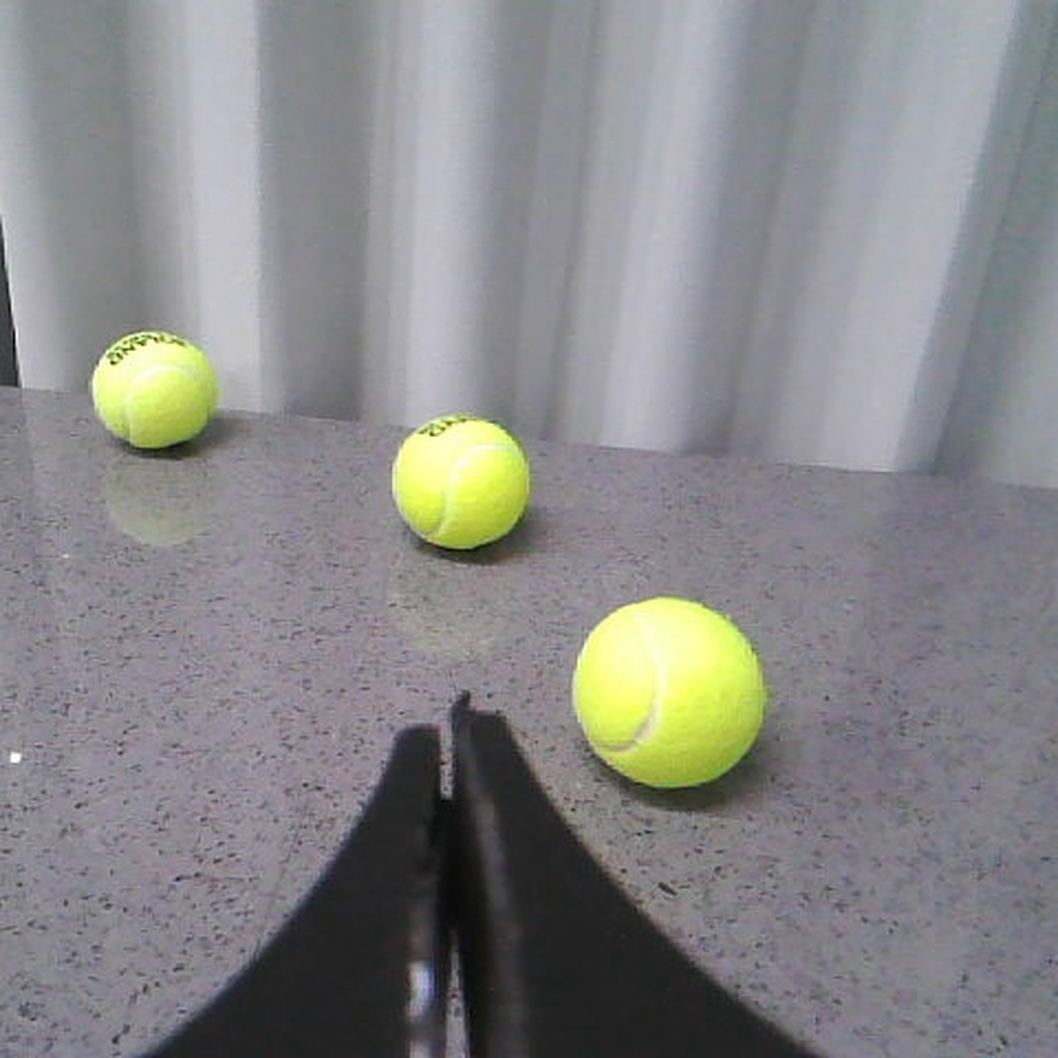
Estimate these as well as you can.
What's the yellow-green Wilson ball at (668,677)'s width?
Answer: 65mm
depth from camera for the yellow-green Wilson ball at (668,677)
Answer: 366mm
